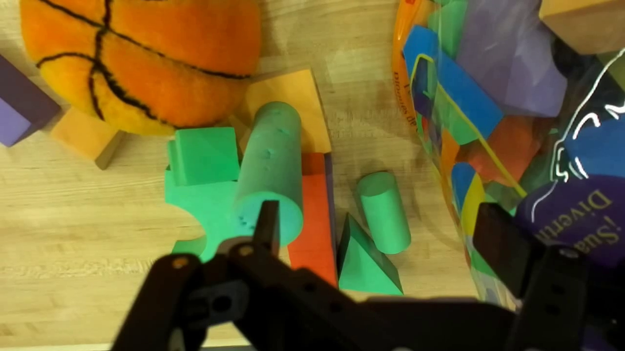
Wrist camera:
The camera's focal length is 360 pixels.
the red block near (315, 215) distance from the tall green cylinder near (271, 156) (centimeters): 8.6
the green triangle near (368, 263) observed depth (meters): 0.351
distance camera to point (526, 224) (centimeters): 13.1
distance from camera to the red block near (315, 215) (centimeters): 27.4
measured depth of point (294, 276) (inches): 3.7
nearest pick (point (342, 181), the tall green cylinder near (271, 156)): tall green cylinder near (271, 156)
